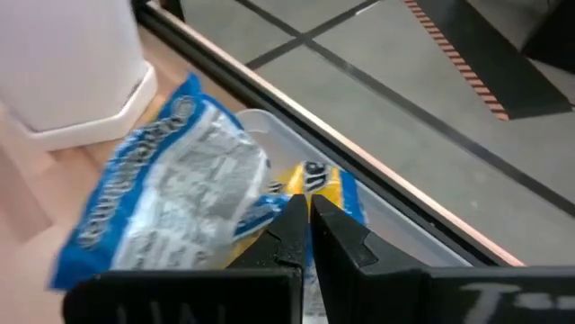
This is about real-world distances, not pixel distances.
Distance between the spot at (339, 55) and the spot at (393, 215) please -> 1707 mm
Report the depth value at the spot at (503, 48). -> 1978 mm
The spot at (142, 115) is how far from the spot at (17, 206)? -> 113 mm
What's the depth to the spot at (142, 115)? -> 268 mm
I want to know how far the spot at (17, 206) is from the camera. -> 208 mm
